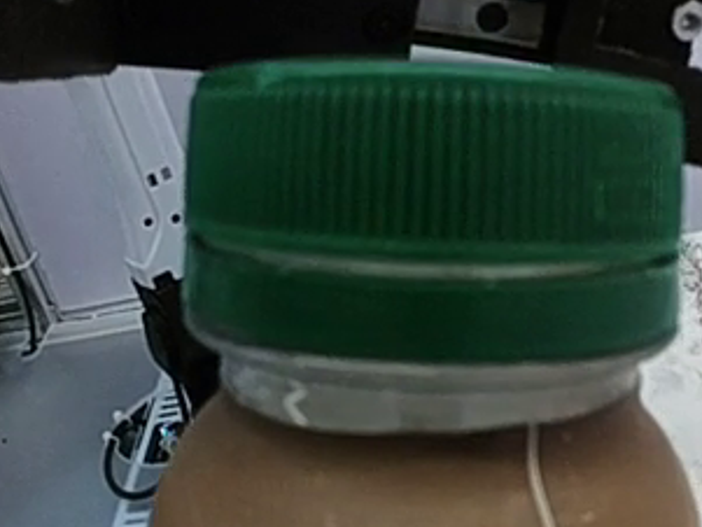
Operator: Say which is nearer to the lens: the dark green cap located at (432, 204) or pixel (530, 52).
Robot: The dark green cap located at (432, 204) is nearer the lens.
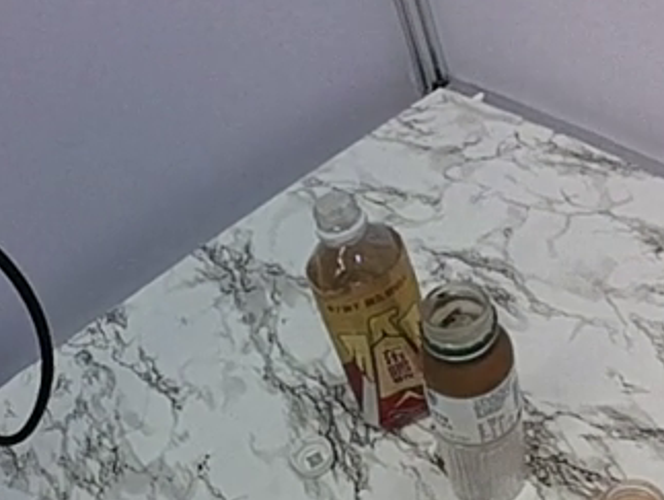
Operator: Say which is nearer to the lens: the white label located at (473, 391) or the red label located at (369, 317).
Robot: The white label is nearer the lens.
